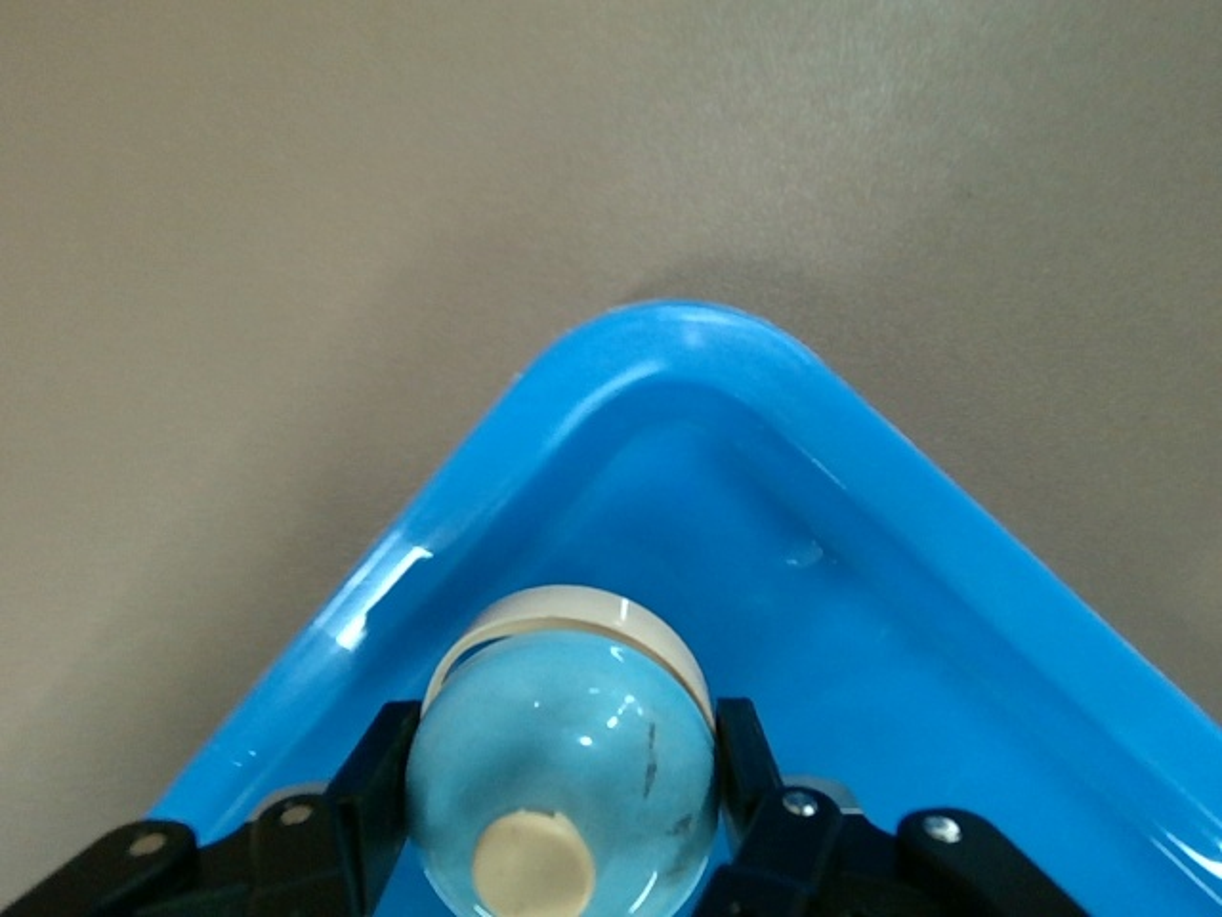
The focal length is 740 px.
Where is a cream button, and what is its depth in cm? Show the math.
Pixel: (535, 868)
Opposite edges: (474, 863), (594, 863)
Span in the image = 594 - 474 = 120 px
Real span ~ 1.9 cm
Distance = focal length * real span / span in the image = 740 * 1.9 / 120 = 11.7 cm
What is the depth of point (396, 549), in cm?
13.9
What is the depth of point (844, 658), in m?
0.171
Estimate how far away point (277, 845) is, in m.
0.105
